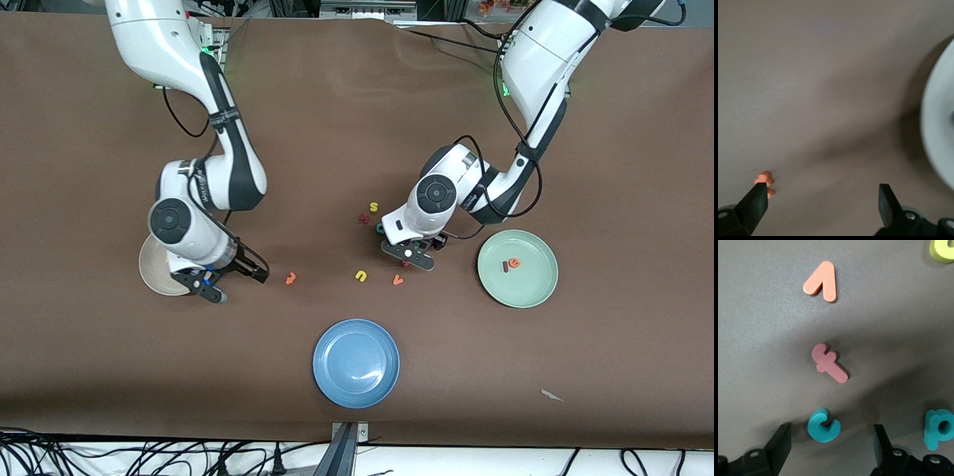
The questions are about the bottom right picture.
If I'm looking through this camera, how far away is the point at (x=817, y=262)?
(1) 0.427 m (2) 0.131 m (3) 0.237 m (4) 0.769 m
2
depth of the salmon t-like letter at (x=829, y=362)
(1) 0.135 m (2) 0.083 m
1
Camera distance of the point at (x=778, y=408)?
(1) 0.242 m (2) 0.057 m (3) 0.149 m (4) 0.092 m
3
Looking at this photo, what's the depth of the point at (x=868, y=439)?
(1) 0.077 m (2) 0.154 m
2
